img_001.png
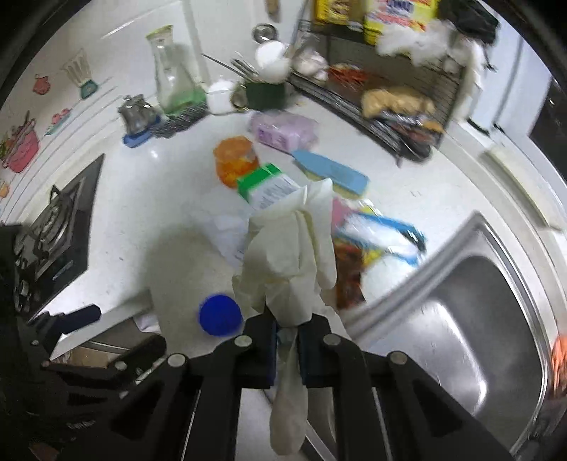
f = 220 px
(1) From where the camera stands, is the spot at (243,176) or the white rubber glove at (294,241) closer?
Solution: white rubber glove at (294,241)
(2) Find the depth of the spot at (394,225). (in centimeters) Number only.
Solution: 27
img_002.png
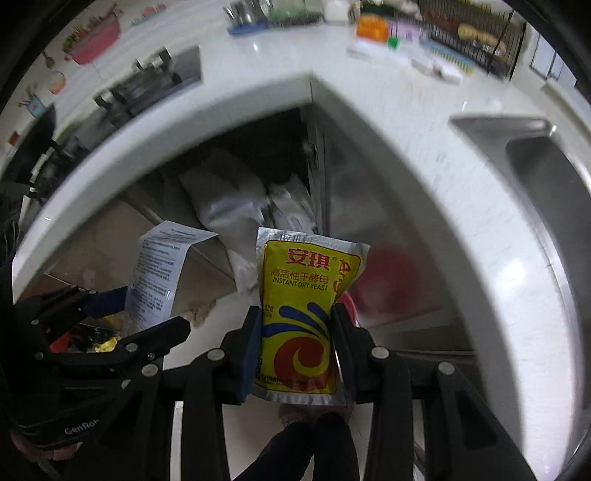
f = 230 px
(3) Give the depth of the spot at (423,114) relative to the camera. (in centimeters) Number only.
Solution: 15
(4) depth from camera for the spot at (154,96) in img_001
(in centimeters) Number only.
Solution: 45
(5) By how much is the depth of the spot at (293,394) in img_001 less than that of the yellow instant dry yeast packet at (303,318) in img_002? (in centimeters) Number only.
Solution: 3
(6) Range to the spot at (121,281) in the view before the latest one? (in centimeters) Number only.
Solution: 26
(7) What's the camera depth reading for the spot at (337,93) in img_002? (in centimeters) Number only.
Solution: 17
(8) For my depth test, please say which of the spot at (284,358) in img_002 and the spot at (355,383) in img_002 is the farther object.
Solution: spot at (284,358) in img_002
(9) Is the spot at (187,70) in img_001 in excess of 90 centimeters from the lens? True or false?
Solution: false
